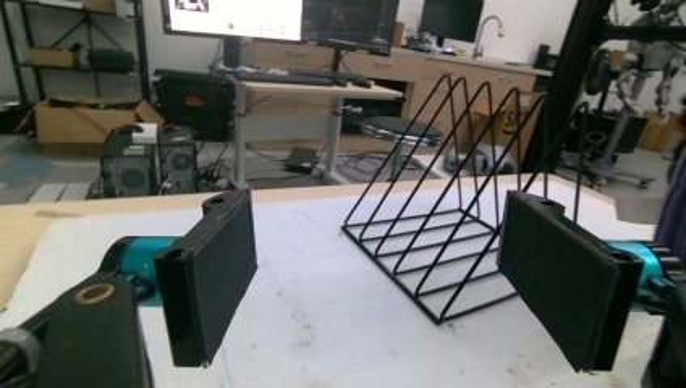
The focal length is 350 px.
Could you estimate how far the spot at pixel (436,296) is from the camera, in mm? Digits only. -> 311
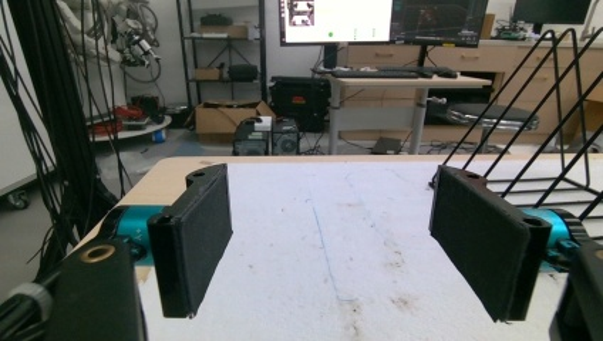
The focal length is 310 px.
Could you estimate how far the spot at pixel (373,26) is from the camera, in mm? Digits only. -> 1673
